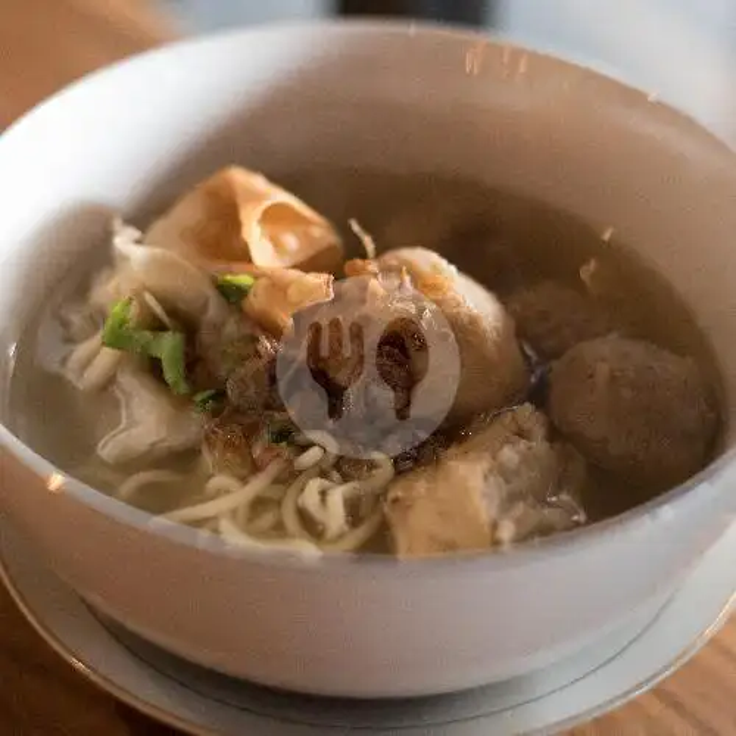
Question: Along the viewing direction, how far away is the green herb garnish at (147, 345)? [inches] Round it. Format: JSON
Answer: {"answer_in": 16}

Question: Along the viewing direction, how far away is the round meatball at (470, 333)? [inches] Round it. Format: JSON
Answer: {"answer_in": 15}

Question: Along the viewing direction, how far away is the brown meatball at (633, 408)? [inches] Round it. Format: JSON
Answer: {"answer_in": 15}

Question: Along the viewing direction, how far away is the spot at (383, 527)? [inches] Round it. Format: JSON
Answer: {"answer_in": 15}

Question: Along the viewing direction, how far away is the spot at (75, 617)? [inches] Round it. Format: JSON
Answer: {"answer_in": 14}

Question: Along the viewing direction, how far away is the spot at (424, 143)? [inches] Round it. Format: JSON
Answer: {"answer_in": 18}

